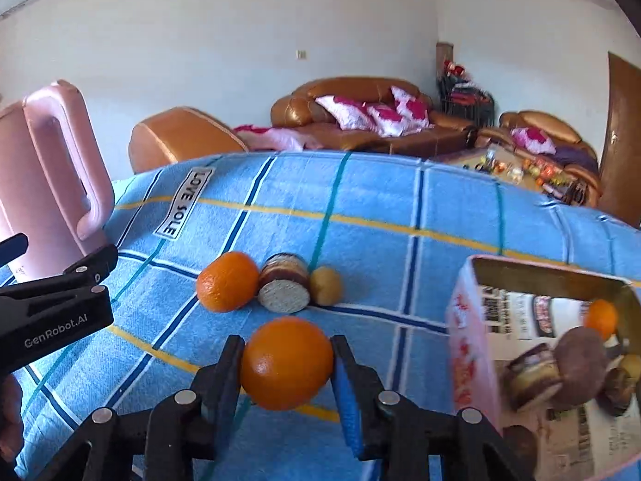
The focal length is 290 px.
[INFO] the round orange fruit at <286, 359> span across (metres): 0.033
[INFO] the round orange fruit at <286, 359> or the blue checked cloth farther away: blue checked cloth
